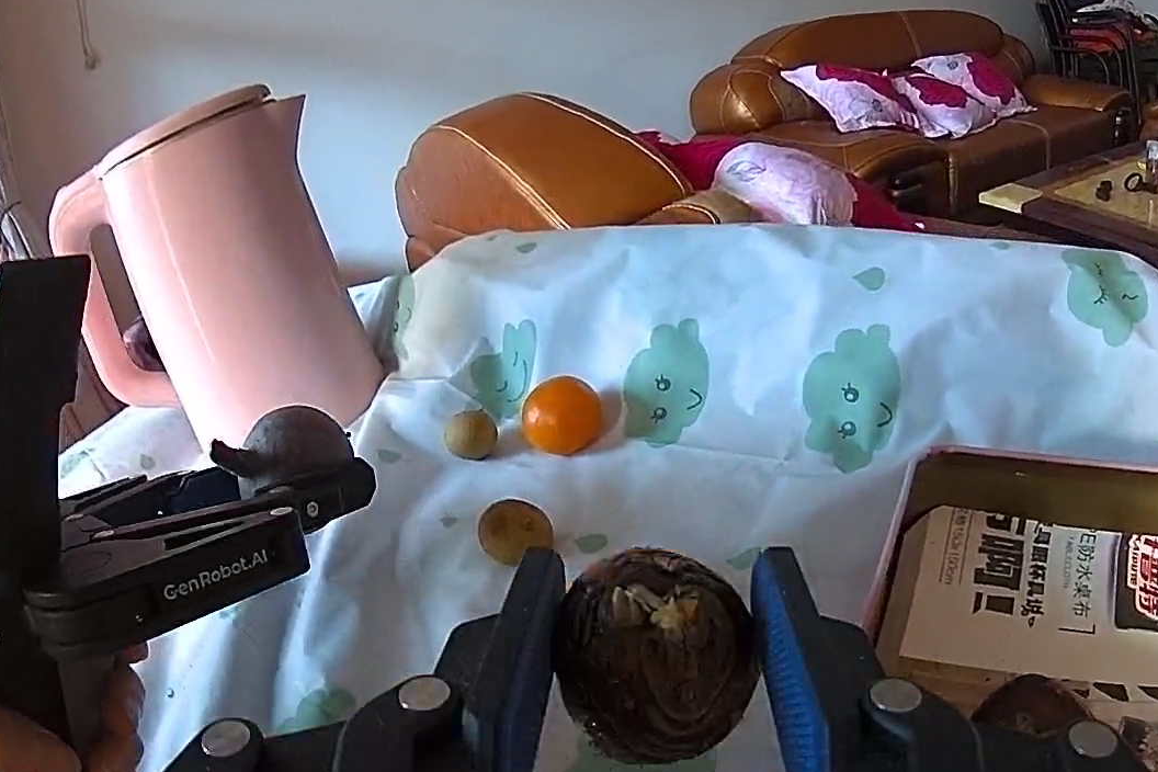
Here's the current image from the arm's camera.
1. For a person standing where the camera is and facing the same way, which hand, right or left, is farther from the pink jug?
right
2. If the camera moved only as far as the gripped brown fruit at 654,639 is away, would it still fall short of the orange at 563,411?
yes
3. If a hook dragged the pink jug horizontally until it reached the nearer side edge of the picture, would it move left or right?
left
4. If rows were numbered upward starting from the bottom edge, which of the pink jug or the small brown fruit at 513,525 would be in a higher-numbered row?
the pink jug
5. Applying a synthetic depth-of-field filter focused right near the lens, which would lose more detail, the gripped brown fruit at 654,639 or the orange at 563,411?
the orange
